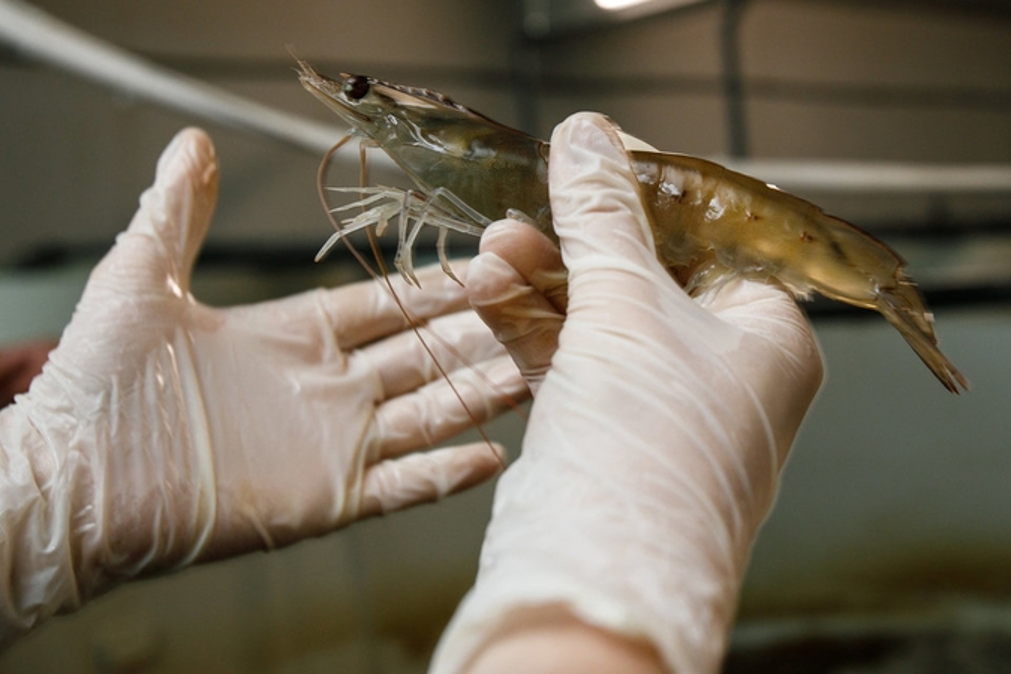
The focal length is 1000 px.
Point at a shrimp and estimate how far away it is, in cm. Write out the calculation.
Pixel: (668, 187)
Edge pixels: (304, 84), (920, 295)
Size in the image = √((920 - 304)² + (295 - 84)²) = 651 px
Actual size ≈ 16.3 cm
Distance = focal length × actual size / size in the image = 1000 × 16.3 / 651 = 25.0 cm
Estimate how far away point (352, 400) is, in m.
0.308
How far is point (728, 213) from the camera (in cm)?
24.6
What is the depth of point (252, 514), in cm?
28.0
